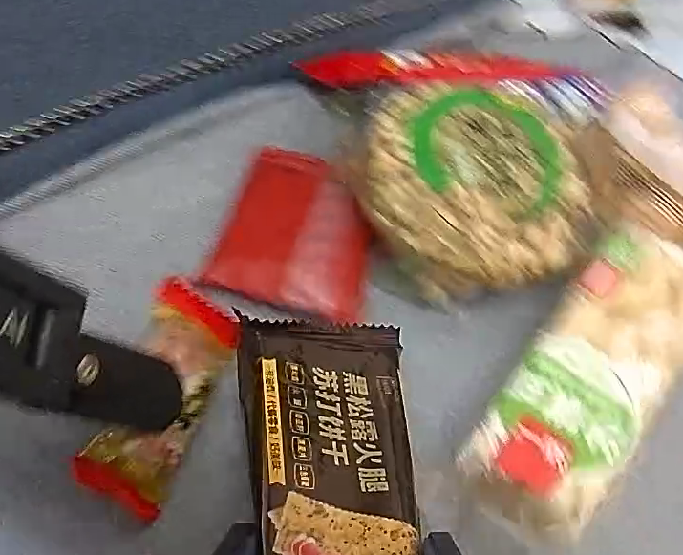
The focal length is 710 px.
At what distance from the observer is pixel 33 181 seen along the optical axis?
24.7 centimetres

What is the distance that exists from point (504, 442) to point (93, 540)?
4.24 inches

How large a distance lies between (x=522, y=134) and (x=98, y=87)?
0.508 ft

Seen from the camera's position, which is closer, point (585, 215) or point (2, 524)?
point (2, 524)

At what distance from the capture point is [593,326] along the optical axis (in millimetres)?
195

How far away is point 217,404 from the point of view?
19.8 cm

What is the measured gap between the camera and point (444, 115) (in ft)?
0.812

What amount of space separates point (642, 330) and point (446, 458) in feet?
0.226

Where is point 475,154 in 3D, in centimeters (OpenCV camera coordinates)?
(4.6, -4.3, 24.3)

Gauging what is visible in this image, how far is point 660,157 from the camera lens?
0.239 meters

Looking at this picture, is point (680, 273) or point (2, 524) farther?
point (680, 273)

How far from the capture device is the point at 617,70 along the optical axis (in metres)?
0.394

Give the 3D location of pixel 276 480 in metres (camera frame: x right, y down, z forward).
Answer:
(-0.013, 0.039, 0.132)

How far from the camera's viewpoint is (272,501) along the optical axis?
0.129 metres

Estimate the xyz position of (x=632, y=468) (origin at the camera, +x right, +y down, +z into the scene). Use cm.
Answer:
(8.9, 5.6, 20.0)

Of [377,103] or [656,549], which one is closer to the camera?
[656,549]

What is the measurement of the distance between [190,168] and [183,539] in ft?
0.489

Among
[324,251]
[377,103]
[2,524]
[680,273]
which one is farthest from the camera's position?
[377,103]

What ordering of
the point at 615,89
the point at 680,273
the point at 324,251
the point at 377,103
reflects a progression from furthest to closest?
the point at 615,89
the point at 377,103
the point at 324,251
the point at 680,273

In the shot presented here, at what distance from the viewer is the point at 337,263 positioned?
0.239m

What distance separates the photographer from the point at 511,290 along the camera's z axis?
9.74 inches

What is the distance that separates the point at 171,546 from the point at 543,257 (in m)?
0.149

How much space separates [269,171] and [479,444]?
0.142 m
